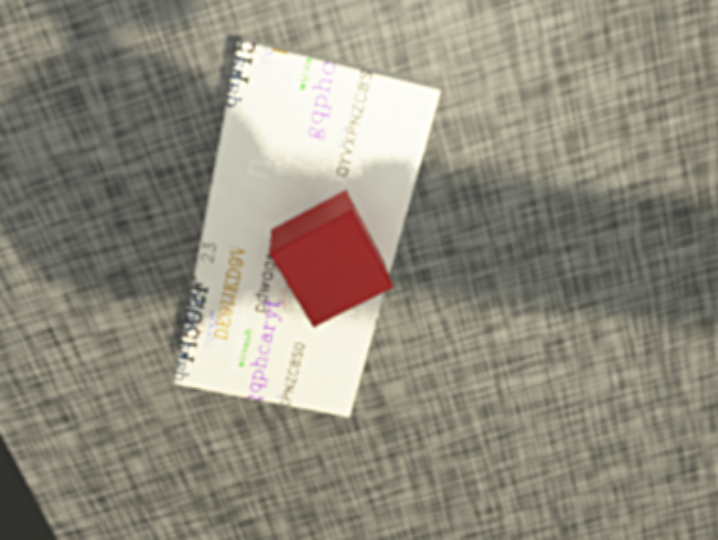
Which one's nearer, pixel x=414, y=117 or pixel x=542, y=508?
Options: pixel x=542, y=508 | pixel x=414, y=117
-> pixel x=414, y=117
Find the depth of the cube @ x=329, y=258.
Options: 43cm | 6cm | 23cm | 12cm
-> 23cm
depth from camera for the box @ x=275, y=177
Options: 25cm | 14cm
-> 25cm
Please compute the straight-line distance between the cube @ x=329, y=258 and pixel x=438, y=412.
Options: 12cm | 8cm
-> 12cm
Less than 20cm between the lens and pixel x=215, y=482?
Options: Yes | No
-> No
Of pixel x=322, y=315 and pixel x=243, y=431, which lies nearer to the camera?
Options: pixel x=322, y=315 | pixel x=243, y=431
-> pixel x=322, y=315
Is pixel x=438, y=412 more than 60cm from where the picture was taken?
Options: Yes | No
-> No
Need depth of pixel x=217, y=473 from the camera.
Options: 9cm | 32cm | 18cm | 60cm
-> 32cm
